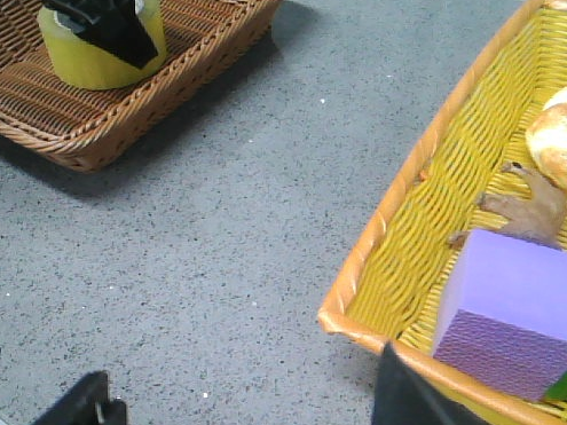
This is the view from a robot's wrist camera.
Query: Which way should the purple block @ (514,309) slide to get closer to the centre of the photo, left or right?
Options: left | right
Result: left
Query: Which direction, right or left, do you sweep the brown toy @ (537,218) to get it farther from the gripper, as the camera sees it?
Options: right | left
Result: right
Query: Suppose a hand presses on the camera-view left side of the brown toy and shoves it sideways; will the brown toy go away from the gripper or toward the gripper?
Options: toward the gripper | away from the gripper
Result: away from the gripper
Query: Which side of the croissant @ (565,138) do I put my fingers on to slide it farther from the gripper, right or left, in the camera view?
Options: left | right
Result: left
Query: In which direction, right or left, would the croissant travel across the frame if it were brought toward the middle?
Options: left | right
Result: left
